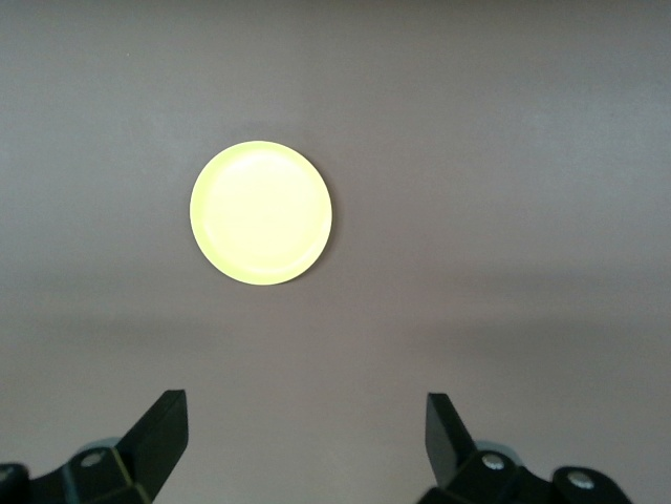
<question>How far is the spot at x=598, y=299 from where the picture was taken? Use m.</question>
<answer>0.526</answer>
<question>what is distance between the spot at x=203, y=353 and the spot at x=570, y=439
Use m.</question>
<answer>0.521</answer>
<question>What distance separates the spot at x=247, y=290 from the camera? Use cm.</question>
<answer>55.7</answer>
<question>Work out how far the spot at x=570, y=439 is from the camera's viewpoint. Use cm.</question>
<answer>55.0</answer>
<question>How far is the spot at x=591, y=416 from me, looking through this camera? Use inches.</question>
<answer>21.4</answer>
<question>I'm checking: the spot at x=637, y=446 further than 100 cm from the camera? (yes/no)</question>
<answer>No.</answer>
